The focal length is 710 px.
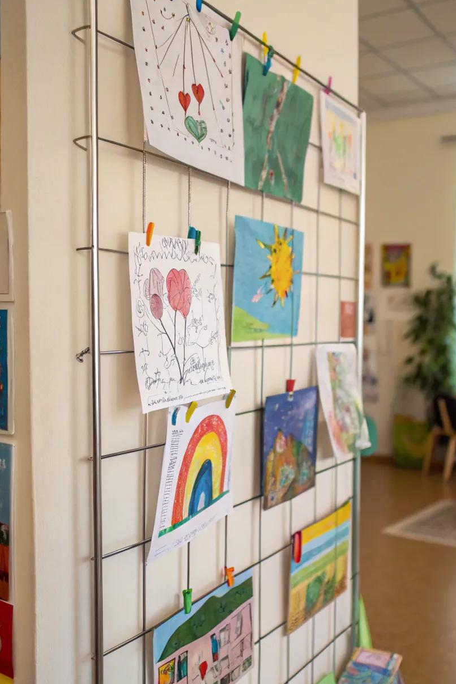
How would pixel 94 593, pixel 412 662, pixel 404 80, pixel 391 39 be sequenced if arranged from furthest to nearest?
pixel 404 80, pixel 391 39, pixel 412 662, pixel 94 593

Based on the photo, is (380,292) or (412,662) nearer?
(412,662)

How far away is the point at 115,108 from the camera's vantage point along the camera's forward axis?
1031mm

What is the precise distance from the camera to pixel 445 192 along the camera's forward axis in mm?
5962

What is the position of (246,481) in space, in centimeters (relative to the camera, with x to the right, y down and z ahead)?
(4, 27, 137)

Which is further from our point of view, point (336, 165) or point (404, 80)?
point (404, 80)

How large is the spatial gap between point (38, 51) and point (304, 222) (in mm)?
779

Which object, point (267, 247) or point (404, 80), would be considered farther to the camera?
point (404, 80)

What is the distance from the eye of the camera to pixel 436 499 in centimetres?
488

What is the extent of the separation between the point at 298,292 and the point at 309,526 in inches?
20.8

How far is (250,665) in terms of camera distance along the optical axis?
1348mm

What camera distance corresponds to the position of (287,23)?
58.8 inches

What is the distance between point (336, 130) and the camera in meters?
1.67

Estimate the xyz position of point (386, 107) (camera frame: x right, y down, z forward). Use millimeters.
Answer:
(1326, -1951, 6028)

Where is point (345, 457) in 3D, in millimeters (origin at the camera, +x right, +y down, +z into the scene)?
(296, 290, 1778)

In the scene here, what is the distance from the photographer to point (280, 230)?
1.43m

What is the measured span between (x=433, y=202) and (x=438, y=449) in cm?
208

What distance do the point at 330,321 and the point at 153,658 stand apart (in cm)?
91

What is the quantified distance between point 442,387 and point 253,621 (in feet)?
15.3

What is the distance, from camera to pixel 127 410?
1.06 m

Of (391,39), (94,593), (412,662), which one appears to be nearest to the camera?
(94,593)

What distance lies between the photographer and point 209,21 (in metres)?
1.20

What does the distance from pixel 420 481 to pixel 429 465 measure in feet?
1.31
